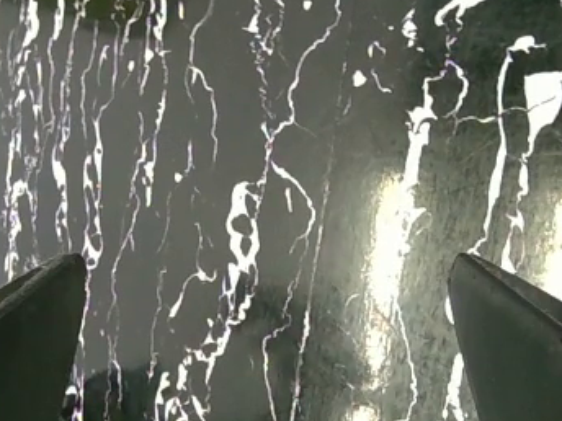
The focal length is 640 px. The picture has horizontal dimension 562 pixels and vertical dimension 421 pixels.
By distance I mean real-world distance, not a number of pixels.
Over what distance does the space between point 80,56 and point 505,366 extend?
40.5 centimetres

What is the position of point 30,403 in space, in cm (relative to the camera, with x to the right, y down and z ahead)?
(-4.6, 3.5, 11.6)

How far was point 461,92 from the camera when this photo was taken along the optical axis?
230 millimetres

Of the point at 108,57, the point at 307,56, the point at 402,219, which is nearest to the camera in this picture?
the point at 402,219

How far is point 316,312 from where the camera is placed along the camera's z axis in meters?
0.282

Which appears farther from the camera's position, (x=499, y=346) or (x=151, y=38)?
(x=151, y=38)

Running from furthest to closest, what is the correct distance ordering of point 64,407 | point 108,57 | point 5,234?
point 5,234 → point 64,407 → point 108,57

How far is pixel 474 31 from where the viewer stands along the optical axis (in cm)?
22.6

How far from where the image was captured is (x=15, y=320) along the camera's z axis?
0.109 meters

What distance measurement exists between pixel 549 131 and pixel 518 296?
0.109 m

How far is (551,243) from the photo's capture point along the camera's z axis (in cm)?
20.6

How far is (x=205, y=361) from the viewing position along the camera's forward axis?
341 millimetres

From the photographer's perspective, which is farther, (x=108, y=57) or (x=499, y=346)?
(x=108, y=57)

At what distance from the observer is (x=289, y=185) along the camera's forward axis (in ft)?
0.966

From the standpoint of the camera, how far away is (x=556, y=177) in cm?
20.5

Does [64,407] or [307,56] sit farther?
[64,407]

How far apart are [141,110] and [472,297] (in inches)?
11.58

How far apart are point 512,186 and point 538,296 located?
0.107m

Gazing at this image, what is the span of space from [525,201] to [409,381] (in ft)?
0.270

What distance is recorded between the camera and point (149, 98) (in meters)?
0.383

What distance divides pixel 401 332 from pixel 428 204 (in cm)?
5.1

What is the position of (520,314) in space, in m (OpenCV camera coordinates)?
(0.041, 0.018, 0.110)

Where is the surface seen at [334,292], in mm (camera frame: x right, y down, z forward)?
(22, 35, 275)
